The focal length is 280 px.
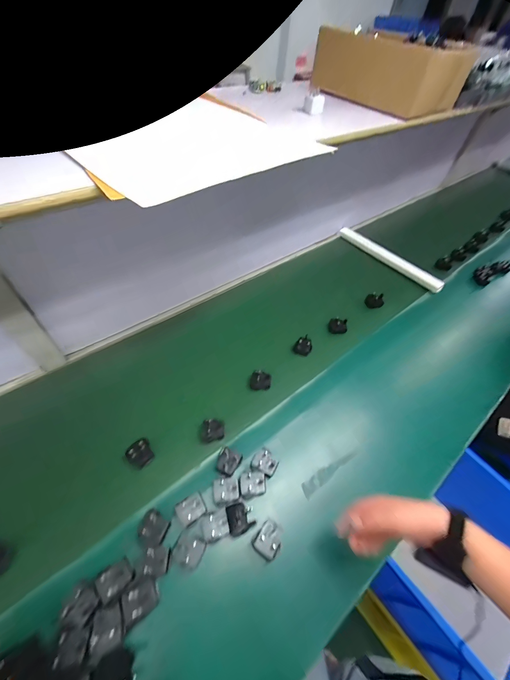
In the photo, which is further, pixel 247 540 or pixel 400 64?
pixel 400 64

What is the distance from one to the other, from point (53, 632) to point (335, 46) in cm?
131.9

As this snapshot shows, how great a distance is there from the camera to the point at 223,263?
142.3cm

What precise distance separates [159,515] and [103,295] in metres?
1.190

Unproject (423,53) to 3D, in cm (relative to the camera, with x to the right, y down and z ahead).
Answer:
(34.9, -59.4, 58.2)

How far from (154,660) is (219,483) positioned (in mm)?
258

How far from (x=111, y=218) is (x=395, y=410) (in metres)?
1.435

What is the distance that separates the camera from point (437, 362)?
0.955 metres

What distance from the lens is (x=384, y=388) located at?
106.1cm

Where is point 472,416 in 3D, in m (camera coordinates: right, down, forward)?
(0.707, 0.247, 0.911)

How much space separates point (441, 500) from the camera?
2.976 feet

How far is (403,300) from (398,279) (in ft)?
0.267

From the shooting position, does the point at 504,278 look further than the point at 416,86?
Yes

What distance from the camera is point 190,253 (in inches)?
55.35

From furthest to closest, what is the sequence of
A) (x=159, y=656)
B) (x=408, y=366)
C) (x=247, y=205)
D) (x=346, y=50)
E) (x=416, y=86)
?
(x=247, y=205) → (x=408, y=366) → (x=346, y=50) → (x=416, y=86) → (x=159, y=656)

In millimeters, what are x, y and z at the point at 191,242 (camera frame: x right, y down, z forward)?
(-313, -480, 1377)

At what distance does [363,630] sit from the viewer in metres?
0.982

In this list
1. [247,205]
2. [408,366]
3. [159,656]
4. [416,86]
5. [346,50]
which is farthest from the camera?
[247,205]

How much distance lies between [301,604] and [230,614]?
0.124 metres

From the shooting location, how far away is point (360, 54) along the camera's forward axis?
69.9 cm

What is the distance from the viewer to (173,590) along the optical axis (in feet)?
1.595

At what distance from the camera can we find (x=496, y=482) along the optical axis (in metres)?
0.770

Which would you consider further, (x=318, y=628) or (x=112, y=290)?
(x=112, y=290)
